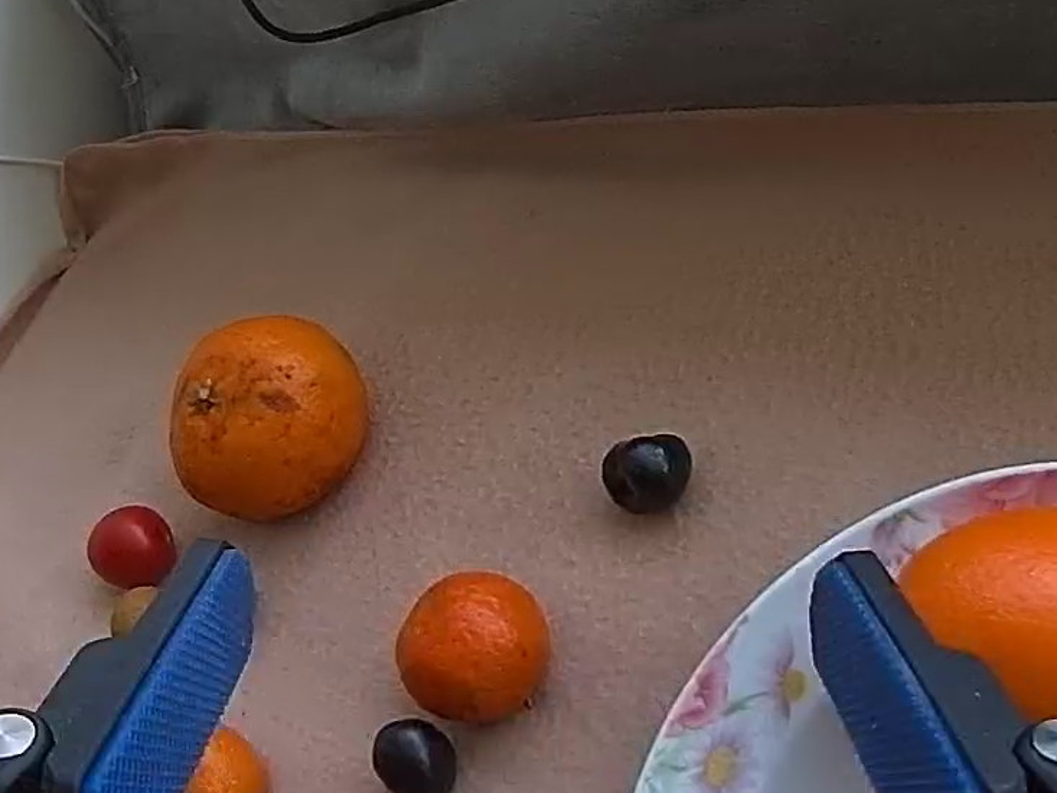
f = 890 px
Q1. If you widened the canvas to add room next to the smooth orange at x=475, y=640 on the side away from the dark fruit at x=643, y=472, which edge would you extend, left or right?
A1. left

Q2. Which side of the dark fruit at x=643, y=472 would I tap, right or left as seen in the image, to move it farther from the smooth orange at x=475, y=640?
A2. left

